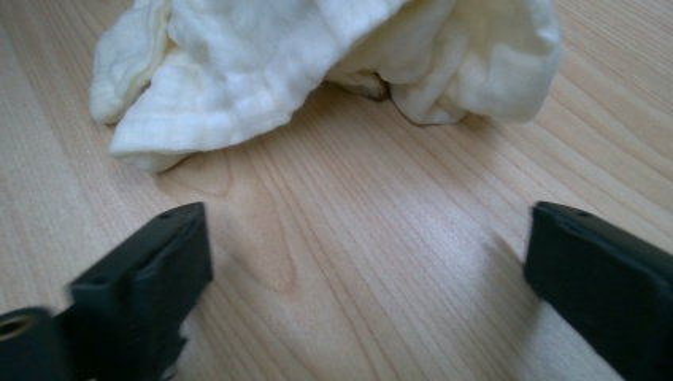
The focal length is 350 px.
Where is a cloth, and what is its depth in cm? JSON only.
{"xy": [318, 64], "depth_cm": 8.6}
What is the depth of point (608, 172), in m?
0.11
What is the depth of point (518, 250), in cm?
10.1
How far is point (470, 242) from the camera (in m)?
0.10
